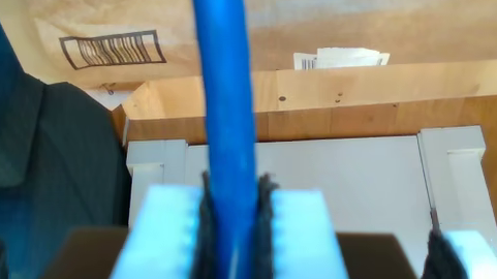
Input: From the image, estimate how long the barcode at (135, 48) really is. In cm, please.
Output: 7.3 centimeters
